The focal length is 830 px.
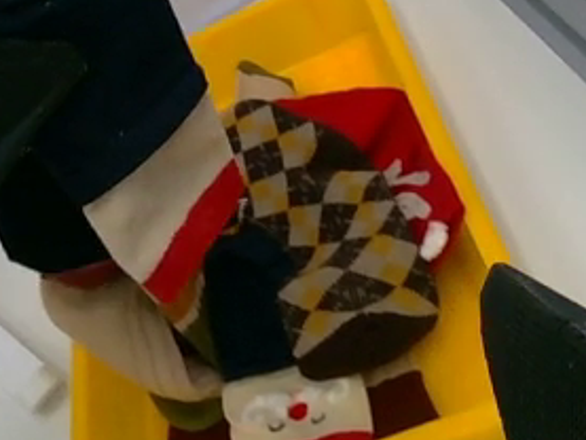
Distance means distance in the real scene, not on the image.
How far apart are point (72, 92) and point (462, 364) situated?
0.26m

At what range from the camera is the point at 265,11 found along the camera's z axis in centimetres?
60.4

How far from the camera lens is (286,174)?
49.2cm

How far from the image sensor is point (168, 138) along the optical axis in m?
0.31

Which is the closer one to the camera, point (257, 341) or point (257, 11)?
point (257, 341)

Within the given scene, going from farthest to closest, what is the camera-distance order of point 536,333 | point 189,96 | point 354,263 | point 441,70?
point 441,70 > point 354,263 > point 189,96 > point 536,333

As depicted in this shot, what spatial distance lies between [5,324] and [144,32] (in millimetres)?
375

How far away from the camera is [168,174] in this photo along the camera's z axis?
0.32 meters

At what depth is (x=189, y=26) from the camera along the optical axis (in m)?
0.76

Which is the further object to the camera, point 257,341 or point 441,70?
point 441,70

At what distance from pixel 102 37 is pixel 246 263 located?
0.700 ft

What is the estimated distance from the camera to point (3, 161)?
257 mm

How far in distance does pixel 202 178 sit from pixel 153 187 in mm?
26

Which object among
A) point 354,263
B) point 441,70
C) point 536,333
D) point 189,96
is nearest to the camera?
point 536,333

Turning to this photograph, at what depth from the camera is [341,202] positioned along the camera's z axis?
0.47 metres

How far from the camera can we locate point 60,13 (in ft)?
0.90

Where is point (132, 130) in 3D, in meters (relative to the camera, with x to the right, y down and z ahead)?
(-0.060, -0.033, 0.303)

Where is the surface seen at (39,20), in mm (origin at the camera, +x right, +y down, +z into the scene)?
(-86, -68, 272)

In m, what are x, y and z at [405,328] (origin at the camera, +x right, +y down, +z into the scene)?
(0.055, 0.054, 0.419)

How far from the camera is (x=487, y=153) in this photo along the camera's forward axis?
519mm

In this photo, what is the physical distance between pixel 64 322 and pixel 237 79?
0.727 ft

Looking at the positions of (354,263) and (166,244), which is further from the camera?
(354,263)

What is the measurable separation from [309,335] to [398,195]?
0.315 feet
